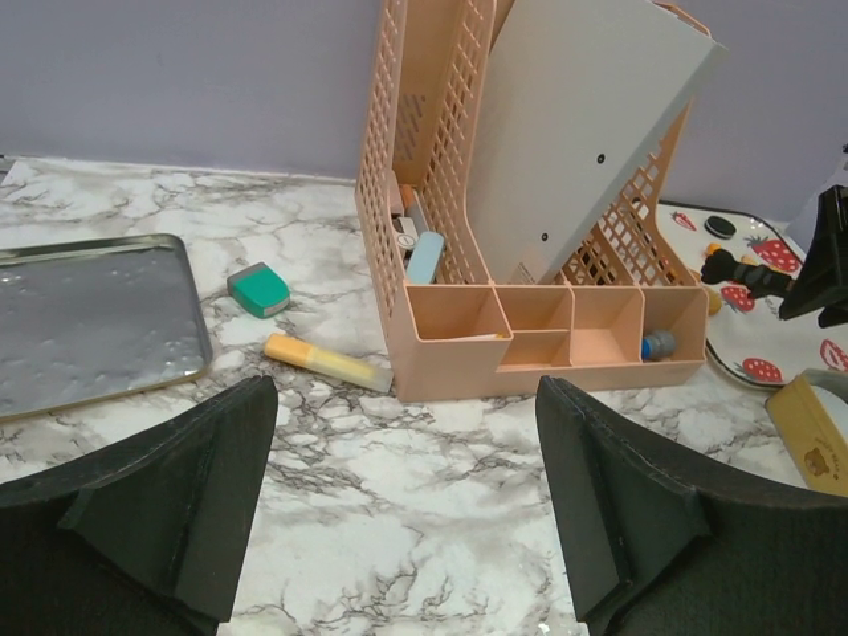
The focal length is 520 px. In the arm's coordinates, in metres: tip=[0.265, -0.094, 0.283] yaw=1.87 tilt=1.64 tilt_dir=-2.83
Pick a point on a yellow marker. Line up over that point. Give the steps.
Yellow marker: pixel (296, 351)
Going straight down, the gripper lands at: (331, 633)
Offset right in the image ≈ -0.061 m
Offset up in the image ≈ 0.214 m
Image right, in the arm's axes = (cos(yaw), sin(yaw)) = (cos(1.87), sin(1.87)) = (-0.295, 0.956)
Image up, in the arm's axes = (-sin(yaw), cos(yaw)) = (-0.956, -0.295)
Move = offset right × image right + offset up × image up = -0.061 × (-0.295, 0.956) + 0.214 × (-0.956, -0.295) = (-0.187, -0.121) m
Target = tip + move = (0.265, -0.094) + (-0.187, -0.121) = (0.078, -0.215) m
Length of the move = √((-0.187)² + (-0.121)²) = 0.223 m
Lined up already (within 0.02 m)? 0.223 ≥ 0.02, so no
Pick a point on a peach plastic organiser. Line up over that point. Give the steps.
Peach plastic organiser: pixel (563, 337)
Going straight down, the gripper lands at: (331, 633)
Offset right in the image ≈ 0.185 m
Offset up in the image ≈ 0.246 m
Image right, in the arm's axes = (cos(yaw), sin(yaw)) = (cos(1.87), sin(1.87)) = (-0.295, 0.956)
Image up, in the arm's axes = (-sin(yaw), cos(yaw)) = (-0.956, -0.295)
Move = offset right × image right + offset up × image up = 0.185 × (-0.295, 0.956) + 0.246 × (-0.956, -0.295) = (-0.290, 0.104) m
Target = tip + move = (0.265, -0.094) + (-0.290, 0.104) = (-0.025, 0.010) m
Length of the move = √((-0.290)² + 0.104²) = 0.308 m
Lined up already (within 0.02 m)? 0.308 ≥ 0.02, so no
